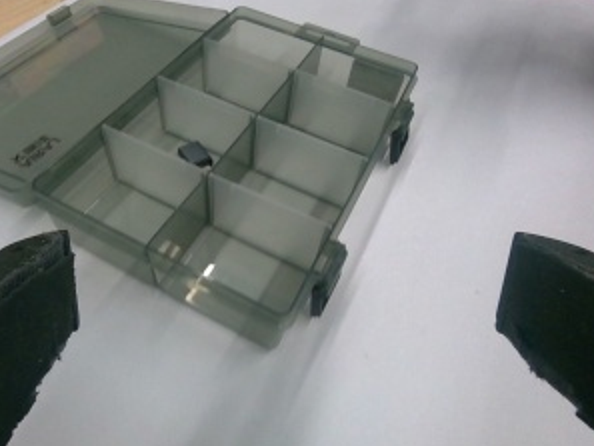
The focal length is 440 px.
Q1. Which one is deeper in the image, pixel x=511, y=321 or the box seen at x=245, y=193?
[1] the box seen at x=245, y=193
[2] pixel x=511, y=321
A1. 1

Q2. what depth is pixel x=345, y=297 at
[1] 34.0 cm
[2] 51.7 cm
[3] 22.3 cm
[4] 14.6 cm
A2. 3

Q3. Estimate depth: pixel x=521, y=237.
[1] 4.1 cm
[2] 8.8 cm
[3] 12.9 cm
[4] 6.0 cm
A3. 2

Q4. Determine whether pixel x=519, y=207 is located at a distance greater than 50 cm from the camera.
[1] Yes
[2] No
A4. 2

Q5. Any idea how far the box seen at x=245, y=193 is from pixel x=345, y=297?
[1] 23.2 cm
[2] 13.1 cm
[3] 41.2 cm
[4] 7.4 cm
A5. 4

